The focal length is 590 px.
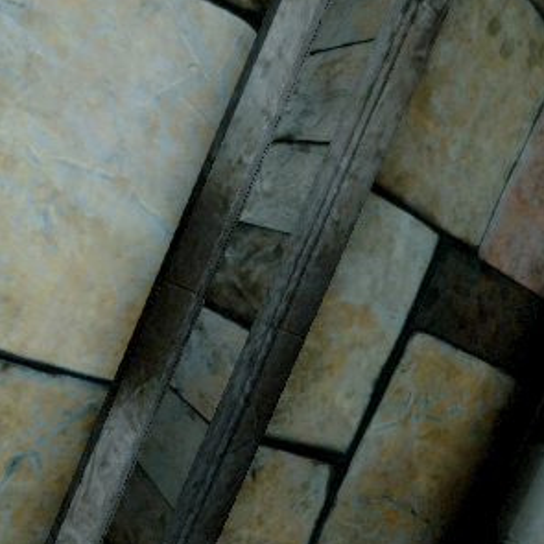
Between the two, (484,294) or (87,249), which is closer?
(87,249)

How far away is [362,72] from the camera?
1434mm

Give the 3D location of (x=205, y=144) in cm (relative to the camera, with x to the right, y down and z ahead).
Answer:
(-12, -24, 128)

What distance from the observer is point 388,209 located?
151 cm

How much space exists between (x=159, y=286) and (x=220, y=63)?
44 centimetres

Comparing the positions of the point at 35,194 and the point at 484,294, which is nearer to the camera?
the point at 35,194

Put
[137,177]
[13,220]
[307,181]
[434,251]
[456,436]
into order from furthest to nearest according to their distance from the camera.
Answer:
[456,436] → [434,251] → [307,181] → [137,177] → [13,220]

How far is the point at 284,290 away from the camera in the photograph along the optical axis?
4.60ft

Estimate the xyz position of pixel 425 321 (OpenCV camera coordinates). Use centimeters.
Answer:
(43, 14, 160)

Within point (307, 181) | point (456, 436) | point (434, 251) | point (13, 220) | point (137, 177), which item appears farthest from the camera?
point (456, 436)

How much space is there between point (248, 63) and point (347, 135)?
27cm

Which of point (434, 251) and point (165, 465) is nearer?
point (165, 465)

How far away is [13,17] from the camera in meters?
1.09

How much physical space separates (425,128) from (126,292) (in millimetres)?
823

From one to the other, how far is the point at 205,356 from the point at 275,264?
0.31m

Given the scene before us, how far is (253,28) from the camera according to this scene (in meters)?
1.30

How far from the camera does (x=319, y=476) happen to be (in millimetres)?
1531

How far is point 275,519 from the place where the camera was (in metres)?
1.49

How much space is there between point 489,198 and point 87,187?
1032 millimetres

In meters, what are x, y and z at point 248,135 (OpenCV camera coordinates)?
(-0.03, -0.26, 1.28)

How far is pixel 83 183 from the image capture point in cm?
118

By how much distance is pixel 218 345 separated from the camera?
4.91ft

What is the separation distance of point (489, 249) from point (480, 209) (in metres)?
0.12
